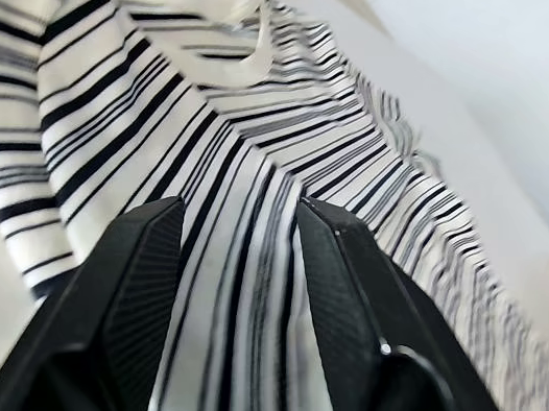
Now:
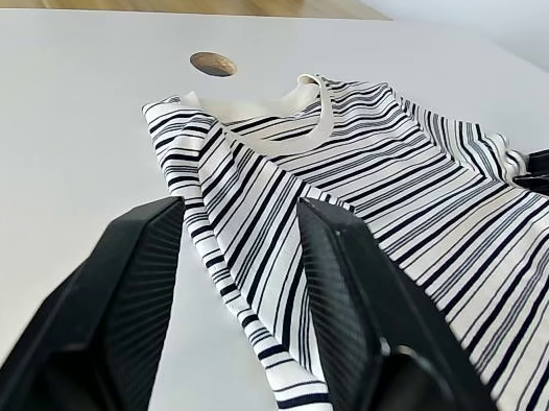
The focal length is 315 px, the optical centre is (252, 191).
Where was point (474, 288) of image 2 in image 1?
hidden
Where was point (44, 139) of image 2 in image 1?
out of view
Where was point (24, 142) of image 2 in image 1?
out of view
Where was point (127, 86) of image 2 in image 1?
out of view
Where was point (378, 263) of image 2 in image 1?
on the gripper
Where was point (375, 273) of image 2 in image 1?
on the gripper
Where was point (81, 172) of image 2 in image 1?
out of view
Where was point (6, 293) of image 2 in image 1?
out of view
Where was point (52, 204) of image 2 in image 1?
out of view
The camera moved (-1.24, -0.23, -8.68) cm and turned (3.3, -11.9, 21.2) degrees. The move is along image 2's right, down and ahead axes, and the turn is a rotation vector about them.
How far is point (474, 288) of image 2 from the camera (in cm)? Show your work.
Match in image 1: hidden, so can't triangulate
Depth ≈ 21.0 cm
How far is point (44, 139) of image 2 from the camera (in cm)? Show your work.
Match in image 1: out of view, so can't triangulate
Depth ≈ 20.9 cm
